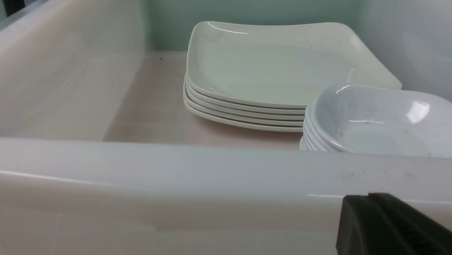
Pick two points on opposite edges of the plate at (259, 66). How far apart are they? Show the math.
Real size ≈ 23.5 cm
Edges: (186, 64), (384, 66)
Size in the image = √((384 - 186)² + (66 - 64)²) = 198 px
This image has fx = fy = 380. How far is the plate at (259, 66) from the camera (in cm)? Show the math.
Depth = focal length × real size / size in the image = 380 × 23.5 / 198 = 45.1 cm
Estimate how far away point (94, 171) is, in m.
0.134
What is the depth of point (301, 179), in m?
0.136
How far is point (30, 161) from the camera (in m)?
0.137
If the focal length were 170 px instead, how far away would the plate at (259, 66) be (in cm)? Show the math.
Depth = focal length × real size / size in the image = 170 × 23.5 / 198 = 20.2 cm
